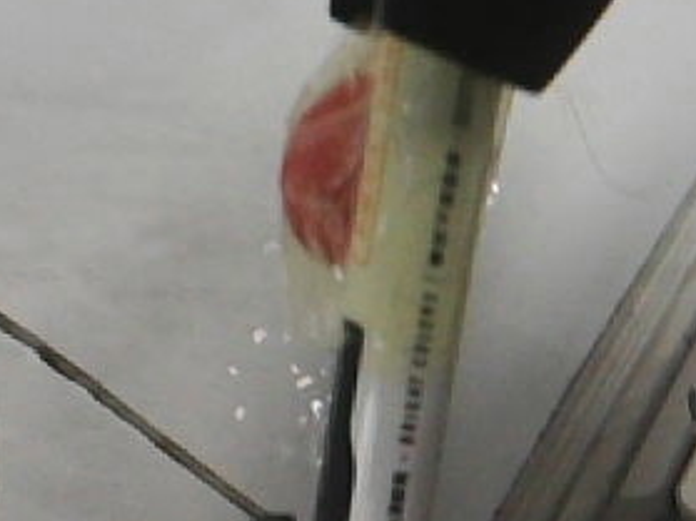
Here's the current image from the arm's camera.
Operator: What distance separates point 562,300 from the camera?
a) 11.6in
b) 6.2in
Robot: a
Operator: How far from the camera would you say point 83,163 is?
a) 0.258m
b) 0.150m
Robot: a
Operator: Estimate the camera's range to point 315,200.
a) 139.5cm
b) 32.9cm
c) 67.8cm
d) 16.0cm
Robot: d
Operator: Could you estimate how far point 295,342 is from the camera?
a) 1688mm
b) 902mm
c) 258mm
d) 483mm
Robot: c
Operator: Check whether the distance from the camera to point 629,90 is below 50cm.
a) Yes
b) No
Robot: a
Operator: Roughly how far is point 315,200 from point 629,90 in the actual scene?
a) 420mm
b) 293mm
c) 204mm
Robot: c
